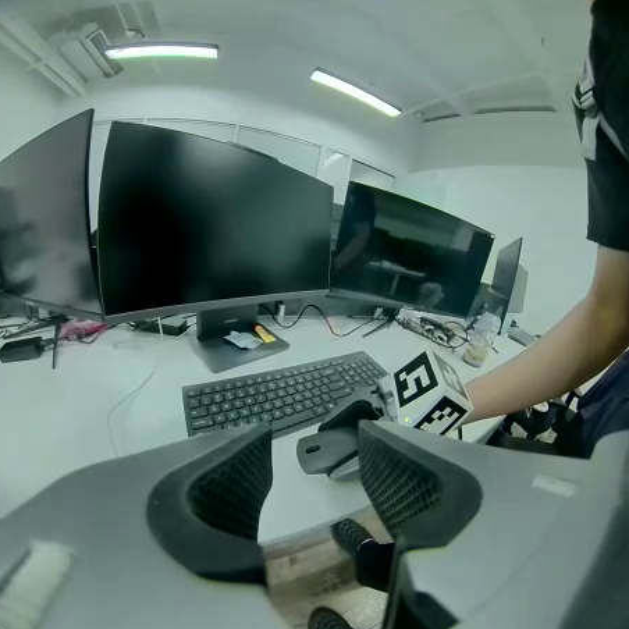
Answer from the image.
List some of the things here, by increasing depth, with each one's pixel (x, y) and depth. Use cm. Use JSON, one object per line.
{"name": "black computer mouse", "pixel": [322, 452], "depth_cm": 25.2}
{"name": "black keyboard", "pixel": [291, 400], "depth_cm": 34.5}
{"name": "black computer monitor", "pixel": [215, 230], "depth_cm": 34.7}
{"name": "clear plastic bottle", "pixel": [480, 337], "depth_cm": 58.5}
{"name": "black computer monitor", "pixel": [393, 251], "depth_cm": 63.8}
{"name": "black computer monitor", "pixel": [498, 299], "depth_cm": 70.1}

